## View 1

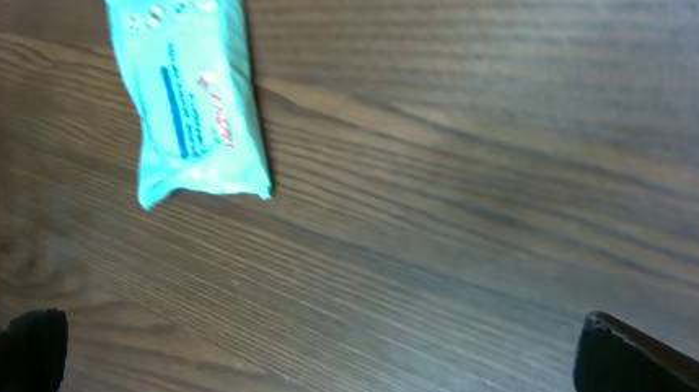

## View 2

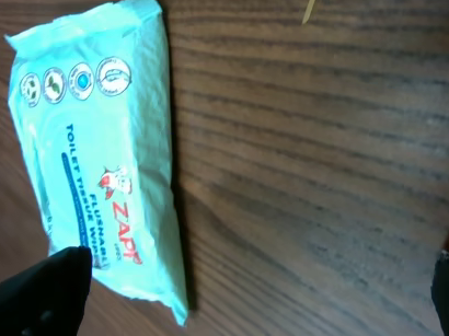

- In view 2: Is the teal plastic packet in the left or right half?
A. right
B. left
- B
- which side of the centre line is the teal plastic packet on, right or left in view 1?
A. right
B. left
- B
